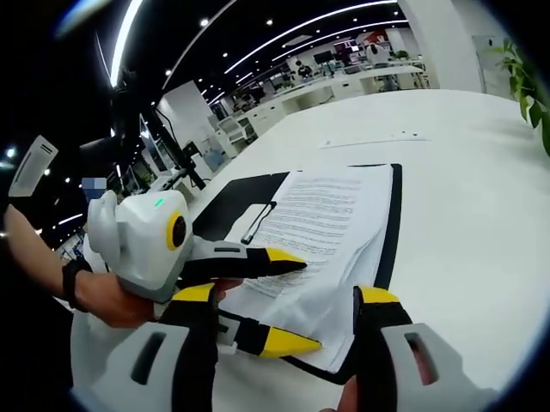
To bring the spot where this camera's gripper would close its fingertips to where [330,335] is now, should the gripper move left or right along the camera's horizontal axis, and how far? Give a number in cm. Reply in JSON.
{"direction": "right", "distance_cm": 3.9}

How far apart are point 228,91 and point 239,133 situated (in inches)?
111.81

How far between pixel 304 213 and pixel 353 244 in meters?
0.099

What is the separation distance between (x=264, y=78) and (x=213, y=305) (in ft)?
19.584

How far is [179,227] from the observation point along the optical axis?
0.369 feet

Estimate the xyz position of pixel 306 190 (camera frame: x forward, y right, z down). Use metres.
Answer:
(0.315, 0.043, -0.033)

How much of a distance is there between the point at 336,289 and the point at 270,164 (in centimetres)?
42.5

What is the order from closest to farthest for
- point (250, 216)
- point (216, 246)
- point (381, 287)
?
point (381, 287)
point (216, 246)
point (250, 216)

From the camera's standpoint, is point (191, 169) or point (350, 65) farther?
point (350, 65)

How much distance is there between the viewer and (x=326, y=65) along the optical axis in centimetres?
399.4

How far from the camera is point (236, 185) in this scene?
1.689 ft

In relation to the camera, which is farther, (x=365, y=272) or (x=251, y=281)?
(x=251, y=281)

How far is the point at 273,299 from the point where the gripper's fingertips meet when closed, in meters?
0.072

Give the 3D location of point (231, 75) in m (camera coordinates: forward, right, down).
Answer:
(4.303, -1.536, -4.149)

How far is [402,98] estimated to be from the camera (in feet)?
1.684

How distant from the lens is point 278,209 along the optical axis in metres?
0.315

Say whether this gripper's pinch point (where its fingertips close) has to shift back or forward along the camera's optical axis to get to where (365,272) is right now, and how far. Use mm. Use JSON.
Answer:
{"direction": "forward", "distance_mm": 35}

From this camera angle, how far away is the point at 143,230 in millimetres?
85

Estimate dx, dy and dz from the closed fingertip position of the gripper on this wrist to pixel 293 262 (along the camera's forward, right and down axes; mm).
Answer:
(68, 9, -4)

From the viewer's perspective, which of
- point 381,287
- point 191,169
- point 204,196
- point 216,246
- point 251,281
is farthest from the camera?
point 191,169

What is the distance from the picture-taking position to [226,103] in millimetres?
4624

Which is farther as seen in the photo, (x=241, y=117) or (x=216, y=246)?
(x=241, y=117)

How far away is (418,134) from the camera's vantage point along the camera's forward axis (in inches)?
11.79

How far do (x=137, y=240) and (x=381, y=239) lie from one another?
0.221 metres

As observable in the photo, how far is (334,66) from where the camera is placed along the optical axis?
3928 mm

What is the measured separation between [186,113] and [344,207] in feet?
15.913

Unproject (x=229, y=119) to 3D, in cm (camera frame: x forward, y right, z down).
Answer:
(290.5, -95.0, -163.3)
